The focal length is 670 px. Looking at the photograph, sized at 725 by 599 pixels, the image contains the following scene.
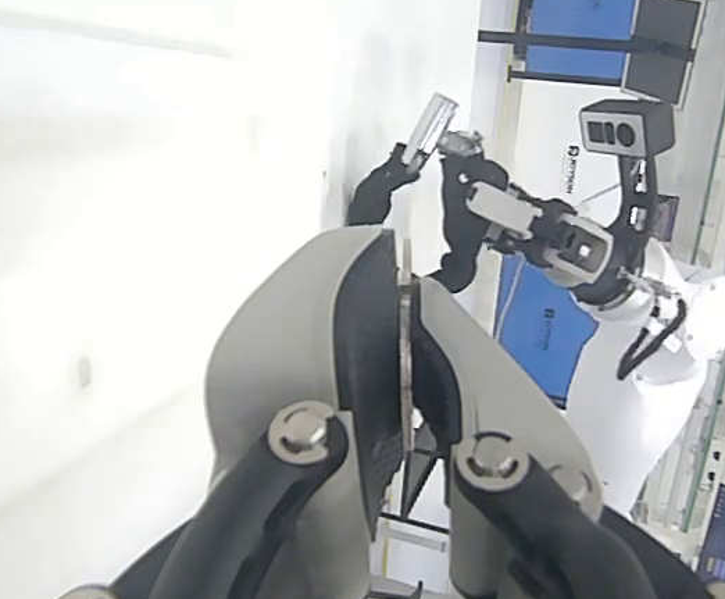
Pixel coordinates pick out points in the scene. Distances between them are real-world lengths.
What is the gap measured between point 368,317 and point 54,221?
0.136 metres

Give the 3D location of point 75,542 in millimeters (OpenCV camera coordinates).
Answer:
(-102, 86, 242)

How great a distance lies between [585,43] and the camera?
8.232ft

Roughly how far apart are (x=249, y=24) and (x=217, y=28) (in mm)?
28

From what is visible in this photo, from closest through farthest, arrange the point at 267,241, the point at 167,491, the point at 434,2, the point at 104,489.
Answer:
the point at 104,489 < the point at 167,491 < the point at 267,241 < the point at 434,2

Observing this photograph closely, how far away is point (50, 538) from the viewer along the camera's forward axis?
0.761ft

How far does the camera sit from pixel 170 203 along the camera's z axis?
0.867 feet

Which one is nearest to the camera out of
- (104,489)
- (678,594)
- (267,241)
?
(678,594)

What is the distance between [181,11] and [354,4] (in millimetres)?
195

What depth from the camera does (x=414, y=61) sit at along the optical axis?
1.866 feet

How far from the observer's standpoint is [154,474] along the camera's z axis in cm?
28.0

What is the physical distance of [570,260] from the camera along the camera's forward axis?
0.463 m

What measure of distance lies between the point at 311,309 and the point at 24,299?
0.131 m

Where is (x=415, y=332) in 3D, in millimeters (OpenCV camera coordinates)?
(10, 6, 118)

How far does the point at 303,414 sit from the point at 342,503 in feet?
0.044

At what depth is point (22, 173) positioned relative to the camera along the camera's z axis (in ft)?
0.636

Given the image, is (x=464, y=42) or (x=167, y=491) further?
(x=464, y=42)

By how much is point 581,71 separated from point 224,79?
4.047 m

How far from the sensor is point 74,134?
214mm

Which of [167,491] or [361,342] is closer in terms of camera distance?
[361,342]

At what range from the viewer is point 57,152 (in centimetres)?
20.7

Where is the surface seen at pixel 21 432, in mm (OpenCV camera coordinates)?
(-105, 41, 209)

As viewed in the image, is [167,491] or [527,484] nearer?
[527,484]
